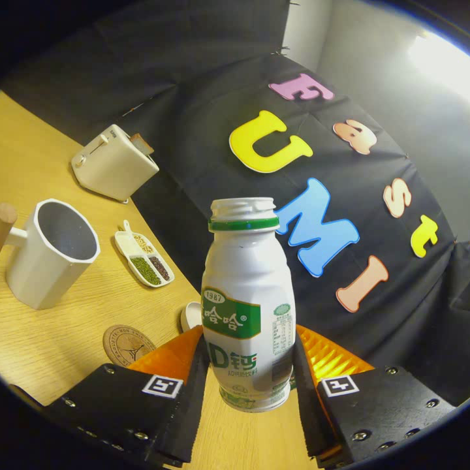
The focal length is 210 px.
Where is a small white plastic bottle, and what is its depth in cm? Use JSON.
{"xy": [247, 301], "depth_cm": 9.3}
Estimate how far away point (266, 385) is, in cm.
10.4
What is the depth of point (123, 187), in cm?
64.4
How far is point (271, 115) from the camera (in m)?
0.90
